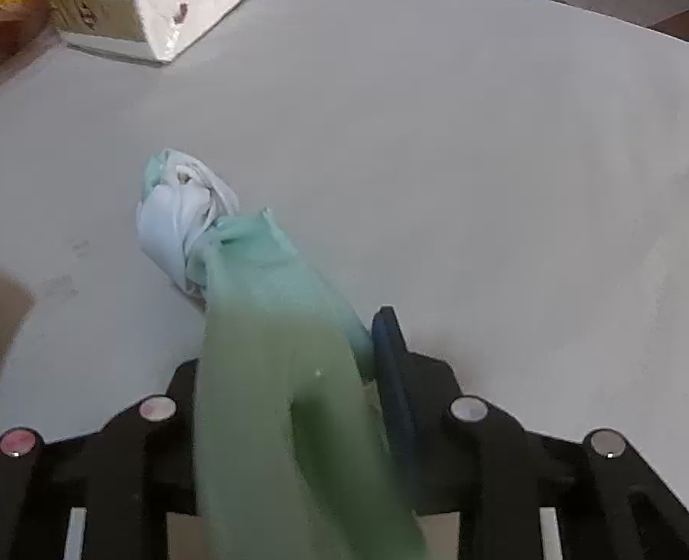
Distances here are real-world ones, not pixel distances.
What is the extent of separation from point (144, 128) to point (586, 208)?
7.83 inches

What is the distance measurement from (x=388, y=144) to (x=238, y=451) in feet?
0.46

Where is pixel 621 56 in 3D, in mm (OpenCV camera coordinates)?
(149, -110, 195)

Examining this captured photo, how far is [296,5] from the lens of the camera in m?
0.25

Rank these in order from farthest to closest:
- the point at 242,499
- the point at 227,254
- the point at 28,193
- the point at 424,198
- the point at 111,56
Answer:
1. the point at 111,56
2. the point at 28,193
3. the point at 424,198
4. the point at 227,254
5. the point at 242,499

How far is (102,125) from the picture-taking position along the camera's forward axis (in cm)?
21.0

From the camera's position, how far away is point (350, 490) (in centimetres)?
7.7

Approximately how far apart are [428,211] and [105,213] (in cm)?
13.1

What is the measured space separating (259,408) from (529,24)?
23.8 centimetres

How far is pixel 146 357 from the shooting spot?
143mm

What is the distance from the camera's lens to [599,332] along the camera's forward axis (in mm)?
131

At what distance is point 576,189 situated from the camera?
0.16m

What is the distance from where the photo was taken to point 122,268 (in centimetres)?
16.2

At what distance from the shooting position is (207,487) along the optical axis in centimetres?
6.8

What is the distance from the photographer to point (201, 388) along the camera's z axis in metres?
0.08

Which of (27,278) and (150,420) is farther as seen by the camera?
(27,278)

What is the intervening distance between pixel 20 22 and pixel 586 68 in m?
0.38

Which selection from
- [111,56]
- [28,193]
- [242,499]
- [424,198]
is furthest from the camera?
[111,56]

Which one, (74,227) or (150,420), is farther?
(74,227)

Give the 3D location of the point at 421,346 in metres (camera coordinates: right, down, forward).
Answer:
(0.023, 0.020, 0.136)

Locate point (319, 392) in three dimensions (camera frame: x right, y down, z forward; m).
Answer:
(-0.005, 0.022, 0.090)

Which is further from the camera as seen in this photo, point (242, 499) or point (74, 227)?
point (74, 227)

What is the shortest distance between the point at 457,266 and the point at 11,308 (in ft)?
0.57
